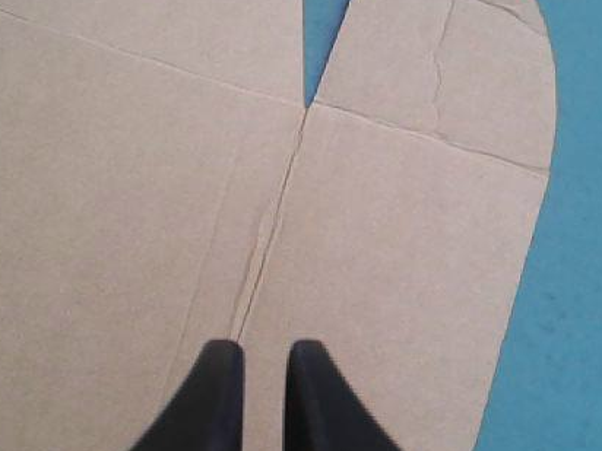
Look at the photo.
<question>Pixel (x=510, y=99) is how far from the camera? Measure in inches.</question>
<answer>12</answer>
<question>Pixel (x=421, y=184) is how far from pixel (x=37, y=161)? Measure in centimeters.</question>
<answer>15</answer>
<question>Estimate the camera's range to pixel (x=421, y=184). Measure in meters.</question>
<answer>0.29</answer>
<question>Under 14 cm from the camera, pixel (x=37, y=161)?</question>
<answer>no</answer>
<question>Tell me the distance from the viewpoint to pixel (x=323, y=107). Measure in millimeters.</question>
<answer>288</answer>
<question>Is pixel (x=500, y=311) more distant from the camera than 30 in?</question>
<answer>no</answer>
